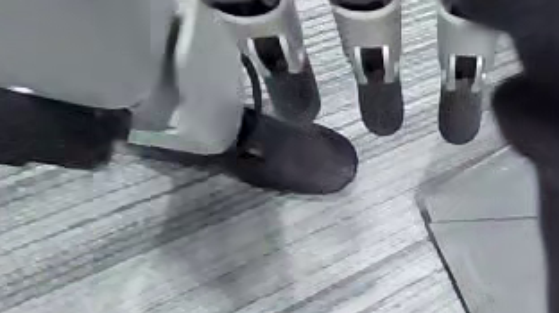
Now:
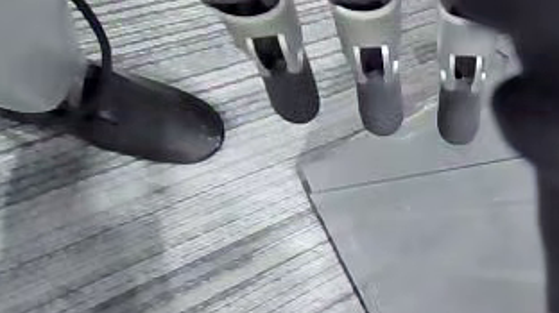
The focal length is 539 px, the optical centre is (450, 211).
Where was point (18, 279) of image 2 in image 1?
[180, 307]
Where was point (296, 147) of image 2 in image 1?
[415, 178]
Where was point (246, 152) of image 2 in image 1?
[372, 185]
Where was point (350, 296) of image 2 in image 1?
out of view
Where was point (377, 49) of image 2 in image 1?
on the gripper
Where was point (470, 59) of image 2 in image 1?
on the gripper
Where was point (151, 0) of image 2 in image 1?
hidden
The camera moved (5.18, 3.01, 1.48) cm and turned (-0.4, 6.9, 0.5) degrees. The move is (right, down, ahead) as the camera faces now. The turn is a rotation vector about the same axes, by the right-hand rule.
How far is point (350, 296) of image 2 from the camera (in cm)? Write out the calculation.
Same point in image 1: out of view, so can't triangulate
Depth: about 59.0 cm
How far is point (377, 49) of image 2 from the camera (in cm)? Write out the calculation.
Same point in image 1: it moves with the camera, so can't triangulate
Depth: about 14.4 cm
